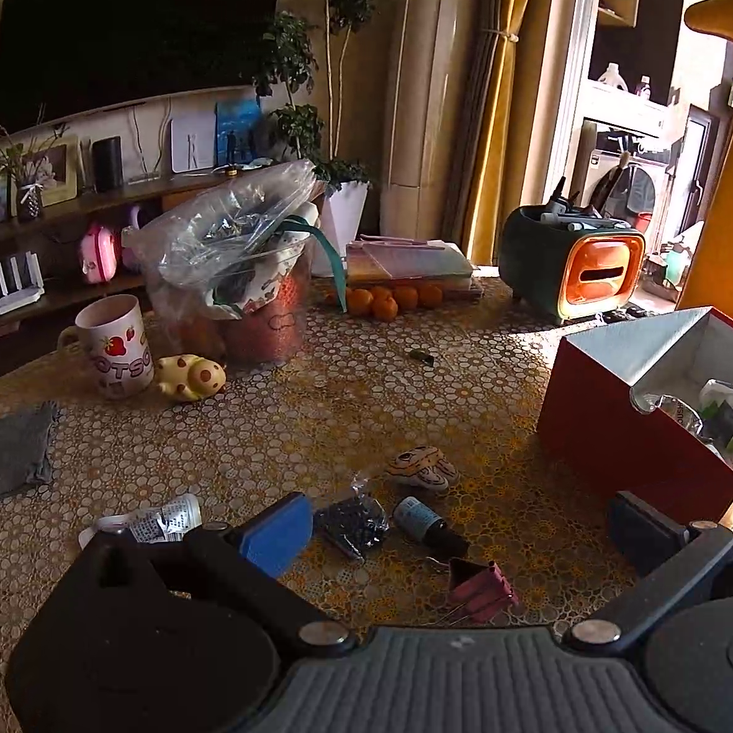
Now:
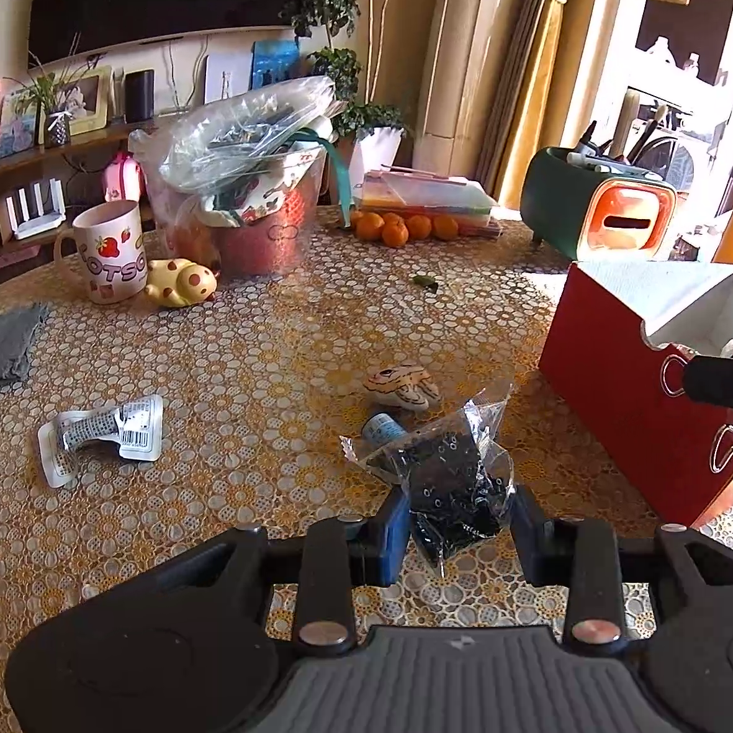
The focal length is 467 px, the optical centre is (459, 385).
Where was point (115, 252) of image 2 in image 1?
[122, 351]
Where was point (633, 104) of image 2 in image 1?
[590, 135]
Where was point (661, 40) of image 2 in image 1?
[612, 66]
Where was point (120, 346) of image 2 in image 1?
[141, 444]
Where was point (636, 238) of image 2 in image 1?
[611, 286]
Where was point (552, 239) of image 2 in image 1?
[531, 297]
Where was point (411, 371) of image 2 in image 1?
[427, 453]
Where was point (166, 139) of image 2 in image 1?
[161, 237]
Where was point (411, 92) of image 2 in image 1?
[374, 143]
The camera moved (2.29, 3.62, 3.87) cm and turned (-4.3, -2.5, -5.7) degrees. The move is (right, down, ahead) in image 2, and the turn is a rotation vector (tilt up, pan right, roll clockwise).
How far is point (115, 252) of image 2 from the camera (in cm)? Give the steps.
In image 1: (122, 351)
Lens distortion: too large to triangulate
Estimated depth ≈ 37.3 cm
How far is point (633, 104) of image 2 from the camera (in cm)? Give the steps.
In image 1: (590, 135)
Lens distortion: too large to triangulate
Estimated depth ≈ 155.8 cm
